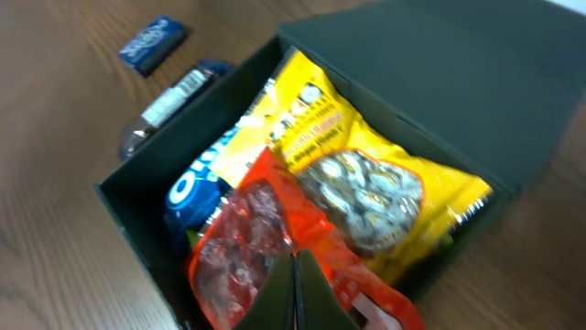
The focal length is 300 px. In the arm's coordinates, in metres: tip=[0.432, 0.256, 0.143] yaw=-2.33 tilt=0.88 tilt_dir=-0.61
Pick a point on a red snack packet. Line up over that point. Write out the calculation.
Red snack packet: pixel (269, 224)
Going straight down, the gripper lands at: (325, 290)
Offset right in the image ≈ -0.022 m
Offset up in the image ≈ 0.030 m
Image right, in the arm's axes = (cos(yaw), sin(yaw)) = (cos(-2.33), sin(-2.33)) = (-0.688, -0.725)
Image up, in the arm's axes = (-sin(yaw), cos(yaw)) = (0.725, -0.688)
Move = offset right × image right + offset up × image up = -0.022 × (-0.688, -0.725) + 0.030 × (0.725, -0.688) = (0.037, -0.005) m
New position = tip + move = (0.432, 0.256) + (0.037, -0.005) = (0.469, 0.251) m
Length of the move = √(0.037² + (-0.005)²) = 0.037 m
Lined up to begin with (within 0.02 m)? 0.037 ≥ 0.02, so no
